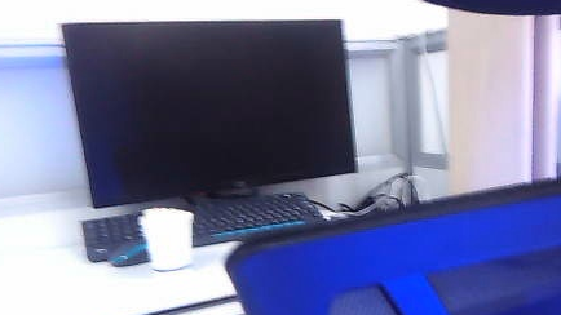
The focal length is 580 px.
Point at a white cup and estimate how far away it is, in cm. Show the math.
Pixel: (167, 236)
Endpoints: (166, 208), (166, 270)
Span in the image = 270 - 208 = 62 px
Real span ≈ 10.2 cm
Depth = focal length · real span / span in the image = 580 · 10.2 / 62 = 95.4 cm
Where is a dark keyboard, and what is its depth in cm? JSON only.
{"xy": [213, 222], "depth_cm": 115.9}
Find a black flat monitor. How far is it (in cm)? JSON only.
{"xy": [208, 107], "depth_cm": 121.5}
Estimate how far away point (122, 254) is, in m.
1.03
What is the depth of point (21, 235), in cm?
118.5
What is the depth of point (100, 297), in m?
0.88
